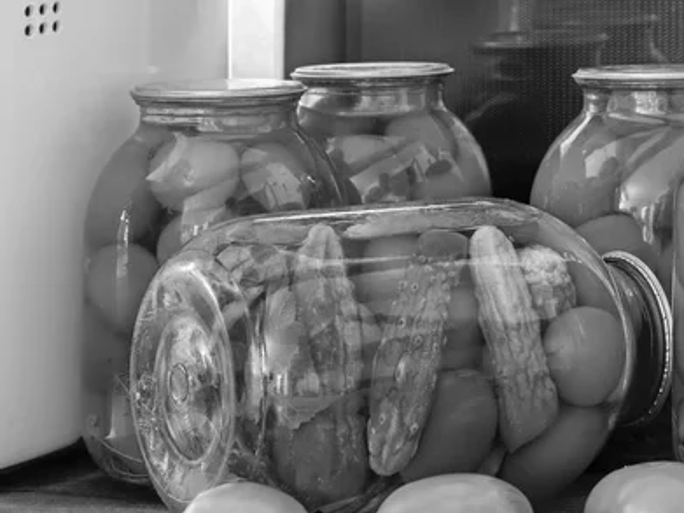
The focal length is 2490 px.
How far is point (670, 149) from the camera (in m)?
1.165
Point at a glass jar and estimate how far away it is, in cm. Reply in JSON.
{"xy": [389, 352], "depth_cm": 104.5}
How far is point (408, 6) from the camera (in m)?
1.329
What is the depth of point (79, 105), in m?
1.212
